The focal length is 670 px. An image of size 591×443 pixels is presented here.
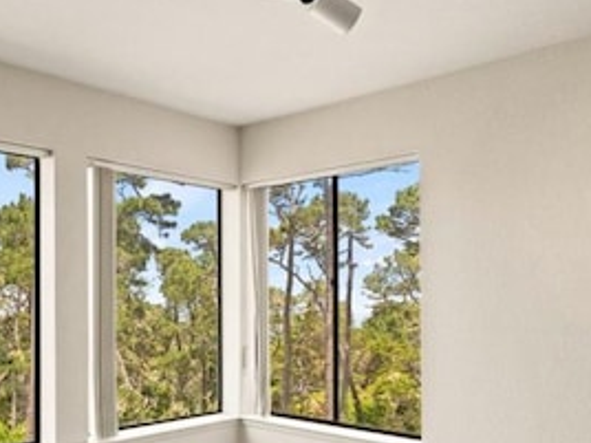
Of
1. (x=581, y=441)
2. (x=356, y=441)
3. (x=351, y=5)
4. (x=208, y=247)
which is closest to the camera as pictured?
(x=351, y=5)

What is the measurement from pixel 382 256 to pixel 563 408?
1.40m

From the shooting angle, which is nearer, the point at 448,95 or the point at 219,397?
the point at 448,95

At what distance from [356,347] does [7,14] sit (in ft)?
9.16

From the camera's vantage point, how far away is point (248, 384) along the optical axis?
14.6 ft

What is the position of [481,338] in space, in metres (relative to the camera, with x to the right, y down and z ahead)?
(0.89, 0.60, 3.56)

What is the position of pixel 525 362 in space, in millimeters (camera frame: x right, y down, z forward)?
(1051, 684, 3419)

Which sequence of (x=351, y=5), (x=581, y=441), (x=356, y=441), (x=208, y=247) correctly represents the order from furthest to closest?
(x=208, y=247) > (x=356, y=441) > (x=581, y=441) > (x=351, y=5)

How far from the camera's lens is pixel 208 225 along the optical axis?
4.72 meters

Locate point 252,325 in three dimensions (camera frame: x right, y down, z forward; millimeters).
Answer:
(-305, 699, 4476)

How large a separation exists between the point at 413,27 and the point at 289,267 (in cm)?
198

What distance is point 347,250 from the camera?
4366mm

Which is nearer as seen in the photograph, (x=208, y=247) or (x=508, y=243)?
(x=508, y=243)

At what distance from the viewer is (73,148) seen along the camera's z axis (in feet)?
11.5

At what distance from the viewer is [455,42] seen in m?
3.36

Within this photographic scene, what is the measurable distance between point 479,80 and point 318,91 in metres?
0.82

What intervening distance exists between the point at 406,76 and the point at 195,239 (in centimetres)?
183

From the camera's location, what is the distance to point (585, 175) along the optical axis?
3355 millimetres

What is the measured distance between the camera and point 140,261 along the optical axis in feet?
14.9

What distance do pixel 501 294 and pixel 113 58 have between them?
2.22 meters

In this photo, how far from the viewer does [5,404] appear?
3540mm

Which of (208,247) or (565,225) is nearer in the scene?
(565,225)

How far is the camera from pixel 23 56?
3.12 m
